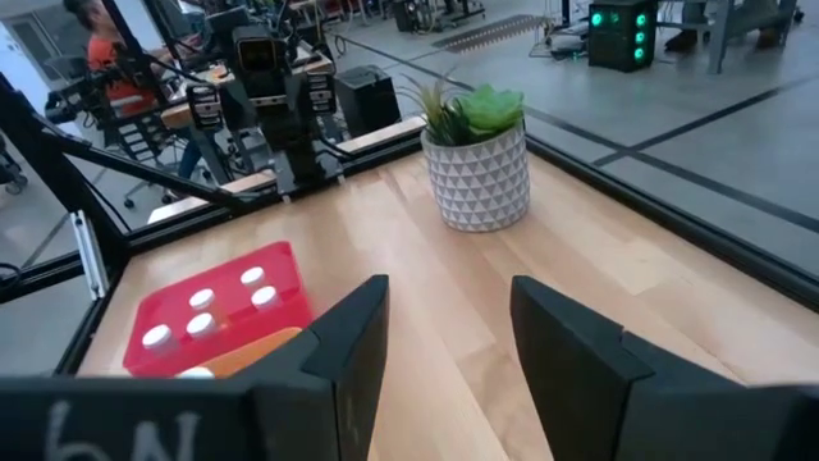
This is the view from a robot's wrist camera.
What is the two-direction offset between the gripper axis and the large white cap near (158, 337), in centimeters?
26.8 centimeters left, then 19.7 centimeters down
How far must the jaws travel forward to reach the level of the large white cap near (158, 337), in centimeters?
25.9 centimeters
